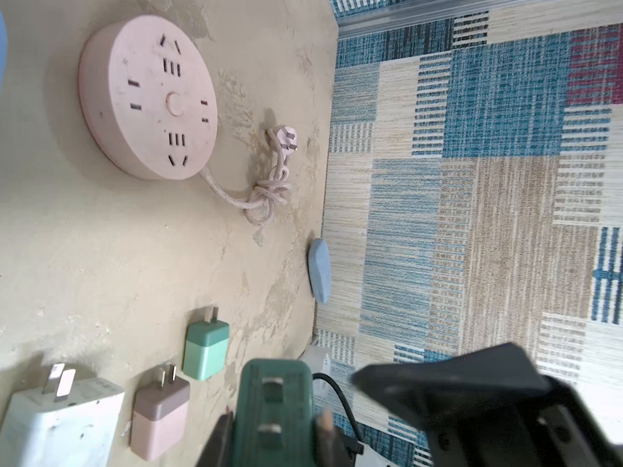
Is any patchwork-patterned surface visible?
Yes, there is a patchwork-patterned surface on the right.
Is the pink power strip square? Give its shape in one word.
Round
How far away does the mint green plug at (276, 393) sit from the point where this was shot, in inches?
Roughly 3.7 in.
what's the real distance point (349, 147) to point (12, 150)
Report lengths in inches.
Roughly 25.1 in.
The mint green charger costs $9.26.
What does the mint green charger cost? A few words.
$9.26
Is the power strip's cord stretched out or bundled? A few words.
Bundled and tied up
